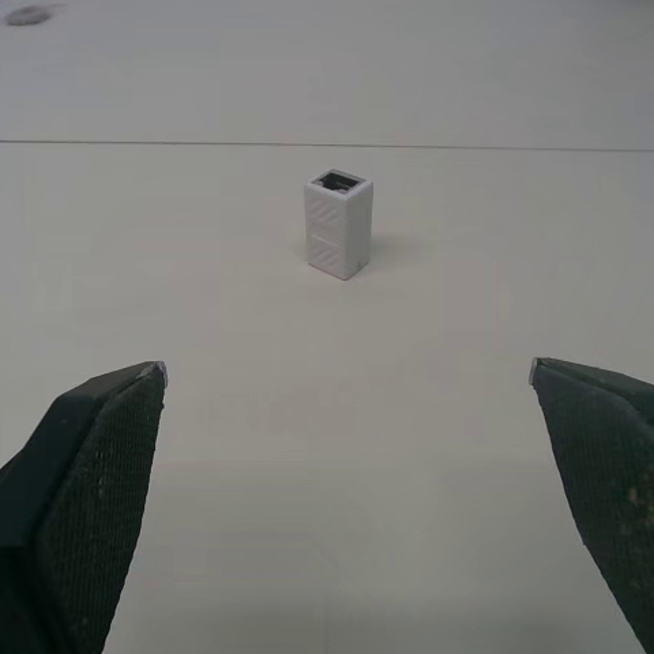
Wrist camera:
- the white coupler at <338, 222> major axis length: 43mm
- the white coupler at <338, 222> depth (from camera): 205mm
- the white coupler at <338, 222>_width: 26mm
